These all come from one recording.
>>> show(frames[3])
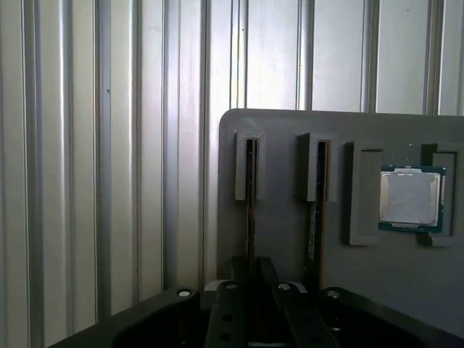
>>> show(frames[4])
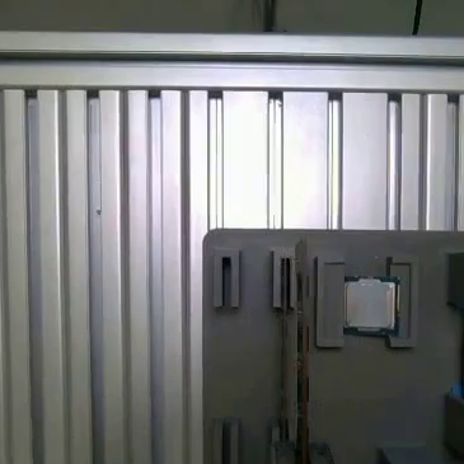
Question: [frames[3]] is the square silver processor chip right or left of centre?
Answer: right

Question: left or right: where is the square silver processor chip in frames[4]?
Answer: right

